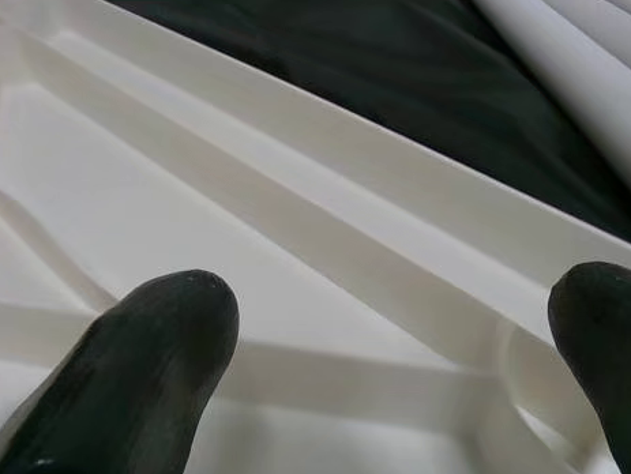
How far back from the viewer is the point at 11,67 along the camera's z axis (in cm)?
32.8

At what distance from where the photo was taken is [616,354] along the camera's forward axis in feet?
0.256

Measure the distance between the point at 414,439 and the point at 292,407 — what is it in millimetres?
38

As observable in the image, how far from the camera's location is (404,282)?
0.631 ft

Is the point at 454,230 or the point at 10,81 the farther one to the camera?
the point at 10,81

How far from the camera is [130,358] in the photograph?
2.71 inches

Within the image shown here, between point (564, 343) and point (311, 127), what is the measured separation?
18.9cm

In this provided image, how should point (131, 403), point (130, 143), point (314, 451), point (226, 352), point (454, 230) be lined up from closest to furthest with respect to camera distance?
point (131, 403) < point (226, 352) < point (314, 451) < point (454, 230) < point (130, 143)

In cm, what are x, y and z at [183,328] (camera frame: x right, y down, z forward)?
(-1.9, 1.3, 8.0)

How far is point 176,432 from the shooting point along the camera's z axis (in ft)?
0.250

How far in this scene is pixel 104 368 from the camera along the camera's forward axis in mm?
66

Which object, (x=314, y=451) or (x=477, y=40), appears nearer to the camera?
(x=314, y=451)

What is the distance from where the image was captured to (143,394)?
66 millimetres

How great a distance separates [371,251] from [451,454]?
0.256 feet

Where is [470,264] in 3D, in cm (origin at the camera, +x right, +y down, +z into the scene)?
(5.9, 1.0, 20.6)

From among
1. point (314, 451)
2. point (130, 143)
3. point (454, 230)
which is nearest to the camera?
point (314, 451)

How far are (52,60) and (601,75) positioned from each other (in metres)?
0.303

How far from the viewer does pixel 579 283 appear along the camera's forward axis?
0.091 m

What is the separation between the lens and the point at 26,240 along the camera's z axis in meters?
0.237

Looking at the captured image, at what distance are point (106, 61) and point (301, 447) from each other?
0.264m

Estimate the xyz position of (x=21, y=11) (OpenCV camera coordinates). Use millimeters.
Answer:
(-175, -134, 351)

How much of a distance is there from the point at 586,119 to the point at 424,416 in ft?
0.660

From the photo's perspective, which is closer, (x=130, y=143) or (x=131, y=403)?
(x=131, y=403)
